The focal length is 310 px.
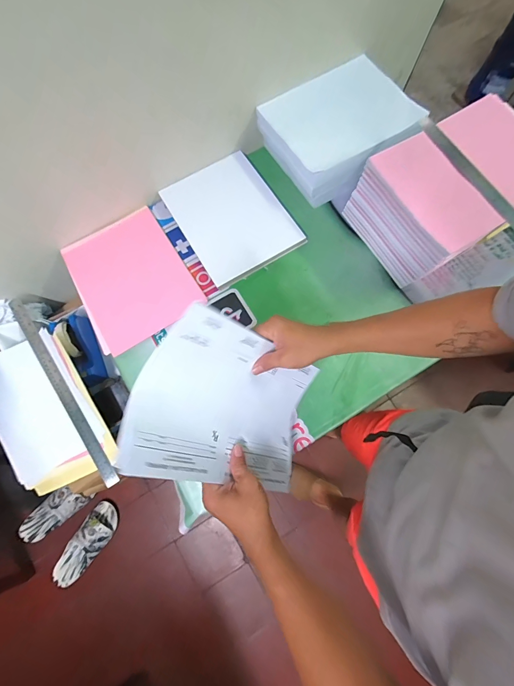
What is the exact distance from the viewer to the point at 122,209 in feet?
2.473

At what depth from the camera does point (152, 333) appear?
24.46 inches

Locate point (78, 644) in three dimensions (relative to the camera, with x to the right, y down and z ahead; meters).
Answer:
(-0.640, 1.081, 1.112)

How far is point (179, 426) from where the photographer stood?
383mm

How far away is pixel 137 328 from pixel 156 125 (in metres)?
0.449

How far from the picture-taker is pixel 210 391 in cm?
41.6

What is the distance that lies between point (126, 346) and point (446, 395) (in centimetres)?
114.5

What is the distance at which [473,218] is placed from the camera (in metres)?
0.509

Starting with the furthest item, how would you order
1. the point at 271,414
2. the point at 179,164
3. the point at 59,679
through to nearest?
the point at 59,679 > the point at 179,164 > the point at 271,414

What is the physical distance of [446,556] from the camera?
0.853ft

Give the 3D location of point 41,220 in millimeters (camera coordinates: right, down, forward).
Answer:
(-479, -271, 688)

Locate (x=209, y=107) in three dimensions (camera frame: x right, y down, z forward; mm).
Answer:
(-103, -515, 678)

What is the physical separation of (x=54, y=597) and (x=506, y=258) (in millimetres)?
1718

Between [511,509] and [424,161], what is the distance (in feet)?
1.722

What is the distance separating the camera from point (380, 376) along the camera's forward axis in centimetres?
58.6

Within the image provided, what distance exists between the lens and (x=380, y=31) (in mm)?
1063

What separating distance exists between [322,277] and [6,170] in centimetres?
67.6

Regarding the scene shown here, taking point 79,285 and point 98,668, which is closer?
point 79,285

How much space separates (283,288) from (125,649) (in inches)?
54.76

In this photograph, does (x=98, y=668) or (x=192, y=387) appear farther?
(x=98, y=668)

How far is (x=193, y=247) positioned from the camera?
2.161 ft

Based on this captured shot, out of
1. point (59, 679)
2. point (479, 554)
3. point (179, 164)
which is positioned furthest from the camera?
point (59, 679)

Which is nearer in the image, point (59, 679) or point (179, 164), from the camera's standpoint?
point (179, 164)
